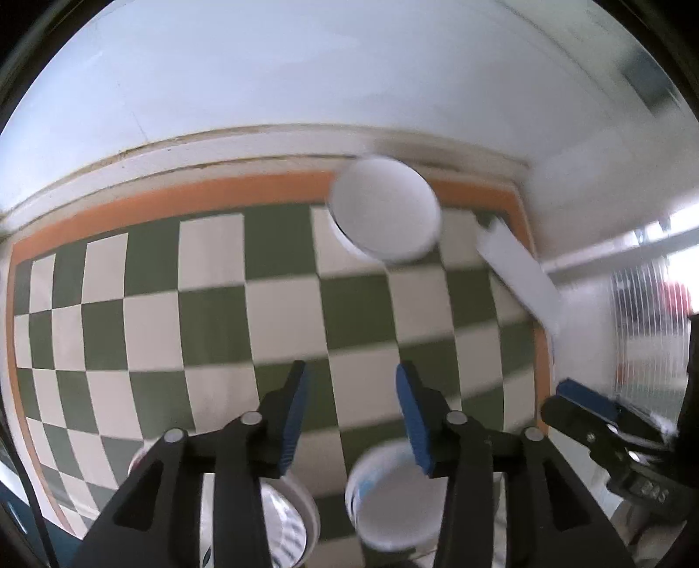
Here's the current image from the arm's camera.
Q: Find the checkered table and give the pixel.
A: (210, 280)
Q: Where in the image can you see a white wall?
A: (306, 79)
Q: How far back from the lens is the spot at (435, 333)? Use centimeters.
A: 30.0cm.
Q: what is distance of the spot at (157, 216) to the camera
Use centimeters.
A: 24.0cm.
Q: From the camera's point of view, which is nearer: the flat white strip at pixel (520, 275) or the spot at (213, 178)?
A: The spot at (213, 178).
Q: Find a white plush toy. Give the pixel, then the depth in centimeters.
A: No white plush toy visible.
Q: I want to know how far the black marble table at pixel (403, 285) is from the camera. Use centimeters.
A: Black marble table not visible.
